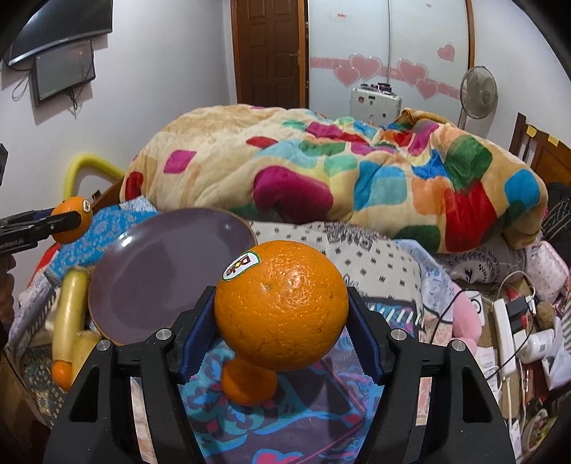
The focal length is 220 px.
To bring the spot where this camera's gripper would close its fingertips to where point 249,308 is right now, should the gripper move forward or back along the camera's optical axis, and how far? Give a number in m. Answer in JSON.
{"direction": "back", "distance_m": 0.046}

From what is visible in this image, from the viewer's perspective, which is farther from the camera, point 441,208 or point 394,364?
point 441,208

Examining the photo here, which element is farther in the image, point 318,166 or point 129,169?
point 129,169

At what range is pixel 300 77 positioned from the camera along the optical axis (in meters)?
1.518

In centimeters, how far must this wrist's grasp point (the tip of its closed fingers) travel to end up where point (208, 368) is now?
8.4

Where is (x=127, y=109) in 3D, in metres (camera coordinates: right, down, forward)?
(-1.020, -0.855, 1.037)

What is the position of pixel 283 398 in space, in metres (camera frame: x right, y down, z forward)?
(0.003, 0.112, 0.124)

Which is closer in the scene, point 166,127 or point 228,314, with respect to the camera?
point 228,314

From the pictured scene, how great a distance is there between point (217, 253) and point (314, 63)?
1944 millimetres

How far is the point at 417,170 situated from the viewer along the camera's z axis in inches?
18.06

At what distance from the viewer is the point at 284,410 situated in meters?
0.116

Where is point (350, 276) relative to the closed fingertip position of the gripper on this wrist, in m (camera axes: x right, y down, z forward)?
(0.067, 0.002, 0.072)

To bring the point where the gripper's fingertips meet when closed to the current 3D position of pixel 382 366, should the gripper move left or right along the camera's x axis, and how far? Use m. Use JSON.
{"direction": "right", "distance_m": 0.033}

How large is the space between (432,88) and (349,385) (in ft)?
6.965

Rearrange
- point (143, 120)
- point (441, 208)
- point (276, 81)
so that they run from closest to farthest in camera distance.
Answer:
point (441, 208), point (143, 120), point (276, 81)

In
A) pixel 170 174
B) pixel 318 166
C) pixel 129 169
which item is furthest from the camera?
pixel 129 169

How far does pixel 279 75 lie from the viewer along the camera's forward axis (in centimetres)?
201.6

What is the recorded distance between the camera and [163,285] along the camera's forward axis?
19.7cm

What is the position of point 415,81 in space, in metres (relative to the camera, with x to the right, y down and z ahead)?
(1.134, -1.292, 1.221)

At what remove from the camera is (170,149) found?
56.8 centimetres

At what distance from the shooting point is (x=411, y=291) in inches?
7.14

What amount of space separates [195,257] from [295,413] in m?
0.177

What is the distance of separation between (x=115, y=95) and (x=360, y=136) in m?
1.465

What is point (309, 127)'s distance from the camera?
2.522ft

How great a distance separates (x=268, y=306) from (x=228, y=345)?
0.100 feet

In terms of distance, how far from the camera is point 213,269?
0.208 metres

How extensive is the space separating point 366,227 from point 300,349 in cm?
36.7
